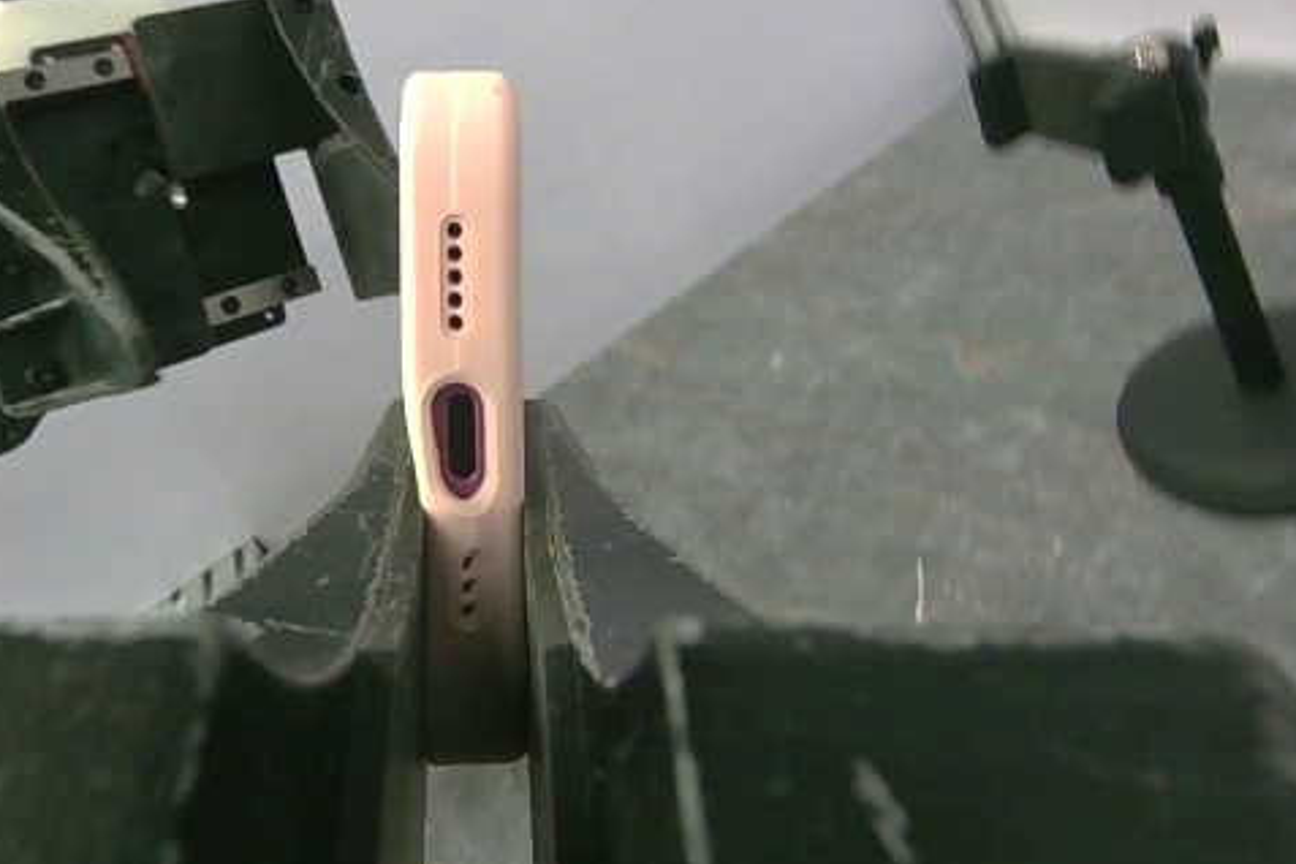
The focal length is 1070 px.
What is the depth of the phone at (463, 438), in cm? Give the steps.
Actual span: about 6.9 cm
Endpoints: (458, 71), (468, 761)
Apparent span = sqrt((468 - 458)^2 + (761 - 71)^2) = 690 px
Distance from the camera = focal length * actual span / apparent span = 1070 * 6.9 / 690 = 10.7 cm
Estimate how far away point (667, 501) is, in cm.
60.0
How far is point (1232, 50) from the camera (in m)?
0.658
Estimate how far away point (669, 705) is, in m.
0.041
